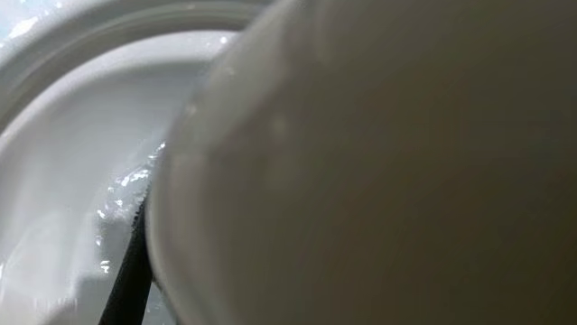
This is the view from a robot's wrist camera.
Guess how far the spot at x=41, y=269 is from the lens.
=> 32.7 cm
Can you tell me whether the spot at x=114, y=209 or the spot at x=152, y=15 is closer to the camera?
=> The spot at x=152, y=15
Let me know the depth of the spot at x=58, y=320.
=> 33.6 cm
